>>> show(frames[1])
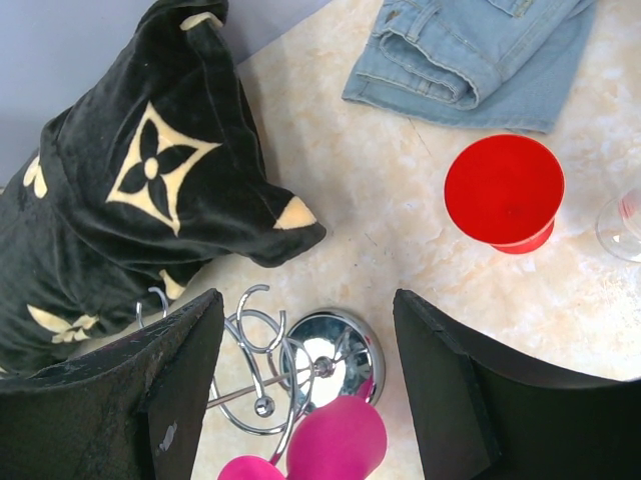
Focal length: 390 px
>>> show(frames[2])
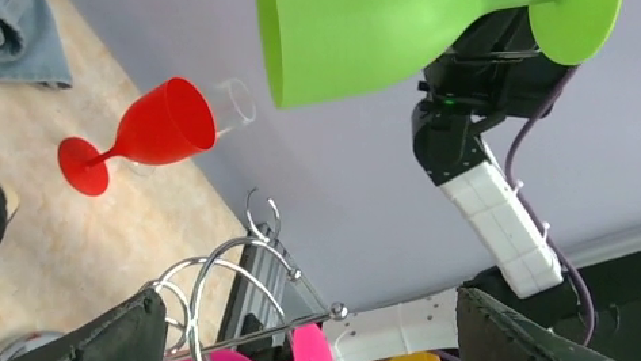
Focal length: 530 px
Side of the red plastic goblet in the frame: left.
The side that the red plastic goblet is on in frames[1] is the right.
